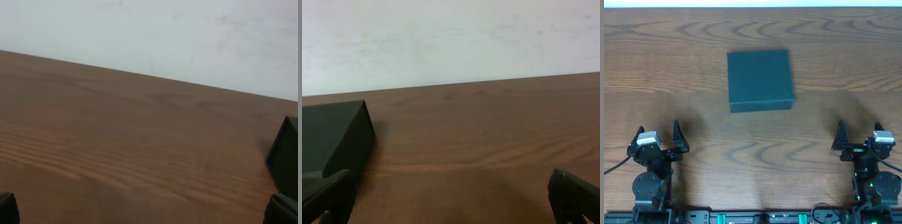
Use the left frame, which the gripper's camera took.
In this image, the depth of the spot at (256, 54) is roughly 59.4 cm.
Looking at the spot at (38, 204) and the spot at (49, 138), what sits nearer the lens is the spot at (38, 204).
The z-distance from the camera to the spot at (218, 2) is 55.3 cm.
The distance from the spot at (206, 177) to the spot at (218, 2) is 36.9 cm.
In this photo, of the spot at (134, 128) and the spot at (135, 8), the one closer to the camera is the spot at (134, 128).
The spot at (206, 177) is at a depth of 36.5 cm.
